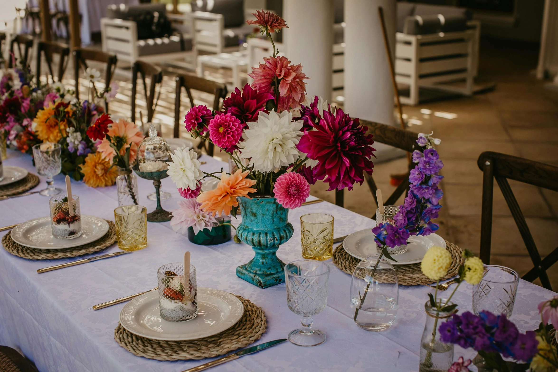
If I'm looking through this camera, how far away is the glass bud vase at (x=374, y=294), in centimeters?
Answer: approx. 197.4 centimeters
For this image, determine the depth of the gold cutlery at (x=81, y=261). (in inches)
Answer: approx. 89.6 inches
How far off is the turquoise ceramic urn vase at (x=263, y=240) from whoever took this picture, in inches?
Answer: approx. 82.4 inches
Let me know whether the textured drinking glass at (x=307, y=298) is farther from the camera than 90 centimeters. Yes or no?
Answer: yes
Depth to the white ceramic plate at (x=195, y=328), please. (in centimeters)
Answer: approx. 191.3 centimeters
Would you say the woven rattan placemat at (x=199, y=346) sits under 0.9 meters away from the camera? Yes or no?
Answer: no
